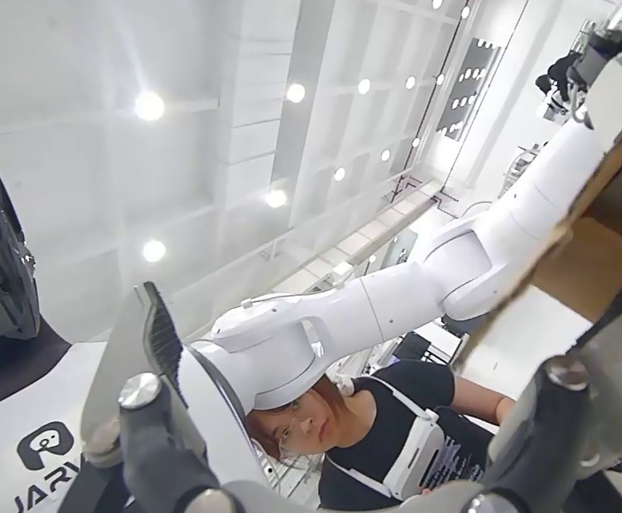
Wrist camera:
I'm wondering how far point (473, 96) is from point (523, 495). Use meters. 7.67
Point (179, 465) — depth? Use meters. 0.07
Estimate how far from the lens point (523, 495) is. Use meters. 0.06
